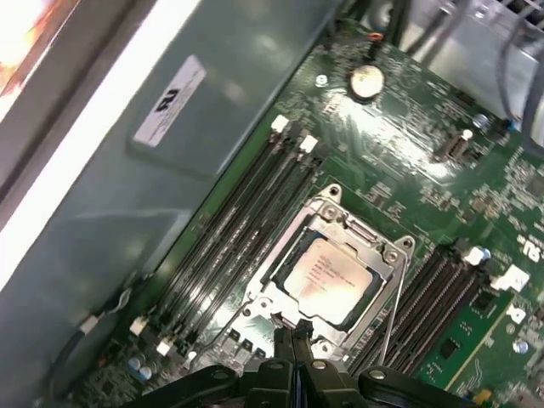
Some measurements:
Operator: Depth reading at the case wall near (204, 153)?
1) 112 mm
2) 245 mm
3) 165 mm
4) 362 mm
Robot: 3) 165 mm
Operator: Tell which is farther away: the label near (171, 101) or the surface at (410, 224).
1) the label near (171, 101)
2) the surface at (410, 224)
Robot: 2) the surface at (410, 224)
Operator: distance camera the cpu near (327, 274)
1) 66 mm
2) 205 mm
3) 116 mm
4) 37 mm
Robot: 2) 205 mm
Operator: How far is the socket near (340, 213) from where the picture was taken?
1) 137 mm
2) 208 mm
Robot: 2) 208 mm
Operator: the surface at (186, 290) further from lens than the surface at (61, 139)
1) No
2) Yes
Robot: 2) Yes
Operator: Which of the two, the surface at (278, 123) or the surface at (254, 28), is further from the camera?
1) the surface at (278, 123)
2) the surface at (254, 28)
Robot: 1) the surface at (278, 123)
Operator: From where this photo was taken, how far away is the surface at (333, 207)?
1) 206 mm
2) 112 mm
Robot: 1) 206 mm
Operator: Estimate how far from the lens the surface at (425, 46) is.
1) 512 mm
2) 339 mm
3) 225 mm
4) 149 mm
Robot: 3) 225 mm
